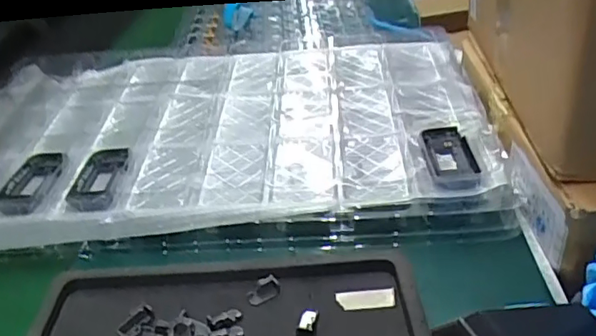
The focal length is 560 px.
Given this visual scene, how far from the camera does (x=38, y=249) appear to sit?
435 mm

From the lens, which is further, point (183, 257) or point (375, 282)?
point (183, 257)

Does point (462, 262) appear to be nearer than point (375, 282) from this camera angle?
No

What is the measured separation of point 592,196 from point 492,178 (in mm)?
83

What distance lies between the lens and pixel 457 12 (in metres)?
0.863

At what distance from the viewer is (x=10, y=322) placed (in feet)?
1.297

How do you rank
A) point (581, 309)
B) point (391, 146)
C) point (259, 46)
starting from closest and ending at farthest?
point (581, 309)
point (391, 146)
point (259, 46)

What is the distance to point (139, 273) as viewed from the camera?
387mm

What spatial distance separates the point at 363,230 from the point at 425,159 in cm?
8.8

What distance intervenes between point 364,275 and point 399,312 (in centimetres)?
3.7

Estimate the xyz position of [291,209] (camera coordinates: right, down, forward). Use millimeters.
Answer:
(-5, 32, 419)

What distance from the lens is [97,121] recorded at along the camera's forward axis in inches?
21.25

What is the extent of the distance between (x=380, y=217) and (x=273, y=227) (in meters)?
0.082

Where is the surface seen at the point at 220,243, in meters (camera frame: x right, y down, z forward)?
(-0.060, 0.058, 0.428)

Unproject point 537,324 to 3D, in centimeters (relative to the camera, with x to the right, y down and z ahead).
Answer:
(9.1, 6.0, 21.1)

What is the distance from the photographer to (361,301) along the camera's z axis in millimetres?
371

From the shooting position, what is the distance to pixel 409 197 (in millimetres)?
422

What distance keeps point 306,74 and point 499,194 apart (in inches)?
10.42

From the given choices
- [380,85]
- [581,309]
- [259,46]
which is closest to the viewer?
[581,309]

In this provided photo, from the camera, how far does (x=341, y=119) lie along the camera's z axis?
1.716 feet

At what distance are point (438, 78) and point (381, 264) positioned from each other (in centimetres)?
26.3

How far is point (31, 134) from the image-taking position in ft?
1.742

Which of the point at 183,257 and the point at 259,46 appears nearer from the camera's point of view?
the point at 183,257
